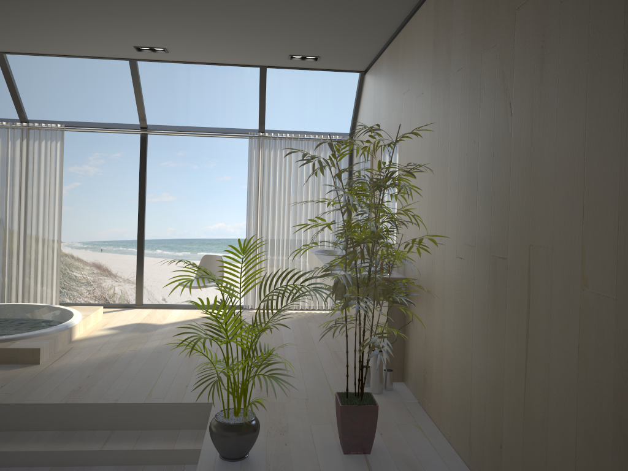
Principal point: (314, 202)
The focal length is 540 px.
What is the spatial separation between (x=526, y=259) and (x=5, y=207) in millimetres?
5885

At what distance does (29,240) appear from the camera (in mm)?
6179

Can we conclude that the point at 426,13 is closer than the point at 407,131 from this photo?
Yes

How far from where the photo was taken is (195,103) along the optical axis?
16.5 metres

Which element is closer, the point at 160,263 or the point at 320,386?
the point at 320,386

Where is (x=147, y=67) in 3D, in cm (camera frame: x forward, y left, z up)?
(1610, 494, 403)

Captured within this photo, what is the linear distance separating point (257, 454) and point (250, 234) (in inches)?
145

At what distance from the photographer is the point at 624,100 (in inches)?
64.4

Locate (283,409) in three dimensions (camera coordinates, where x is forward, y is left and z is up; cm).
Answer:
(341, 19, -130)

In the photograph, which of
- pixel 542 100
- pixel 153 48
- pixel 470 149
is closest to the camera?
pixel 542 100

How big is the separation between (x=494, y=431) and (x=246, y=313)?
13.5 feet

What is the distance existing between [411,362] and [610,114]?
2.54 meters

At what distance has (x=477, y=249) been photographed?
2.71 metres

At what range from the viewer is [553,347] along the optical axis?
199cm

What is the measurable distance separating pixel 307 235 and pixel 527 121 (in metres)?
4.36

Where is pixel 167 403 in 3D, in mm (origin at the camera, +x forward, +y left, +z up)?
(3471, 935, -1281)

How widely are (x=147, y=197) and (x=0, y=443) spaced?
1340 cm

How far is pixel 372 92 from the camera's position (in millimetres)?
5505

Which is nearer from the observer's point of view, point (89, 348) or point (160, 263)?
point (89, 348)

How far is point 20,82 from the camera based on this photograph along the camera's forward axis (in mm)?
14381

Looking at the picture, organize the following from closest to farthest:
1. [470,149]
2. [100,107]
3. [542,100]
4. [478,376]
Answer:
[542,100] → [478,376] → [470,149] → [100,107]

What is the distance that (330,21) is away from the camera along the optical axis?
14.2 ft

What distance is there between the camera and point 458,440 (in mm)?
2890
